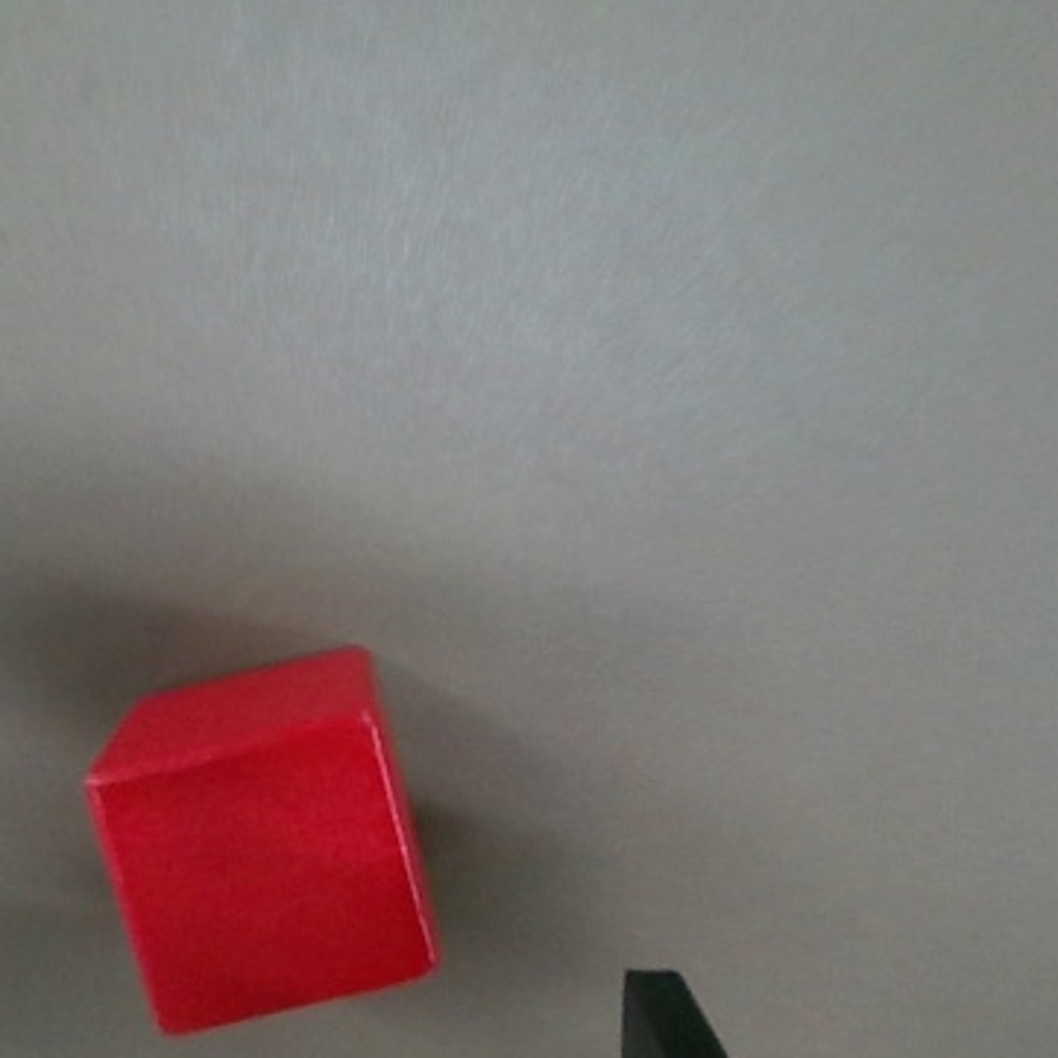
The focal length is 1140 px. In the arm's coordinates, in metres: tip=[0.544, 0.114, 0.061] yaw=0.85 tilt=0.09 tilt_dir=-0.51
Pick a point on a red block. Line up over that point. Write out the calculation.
Red block: at (250, 813)
Spot straight below the gripper: (295, 926)
Error right in the image ≈ -0.007 m
Error up in the image ≈ 0.020 m
Image right, in the arm's axes = (cos(yaw), sin(yaw)) = (cos(0.85), sin(0.85)) = (0.660, 0.751)
Image up, in the arm's axes = (-sin(yaw), cos(yaw)) = (-0.751, 0.660)
Move = error right × image right + error up × image up = -0.007 × (0.660, 0.751) + 0.020 × (-0.751, 0.660) = (-0.020, 0.008) m
Goal = tip + move = (0.544, 0.114) + (-0.020, 0.008) = (0.524, 0.122) m
Distance to move = √((-0.020)² + 0.008²) = 0.022 m
Lined up before the move (within 0.02 m)? 0.022 ≥ 0.02, so no
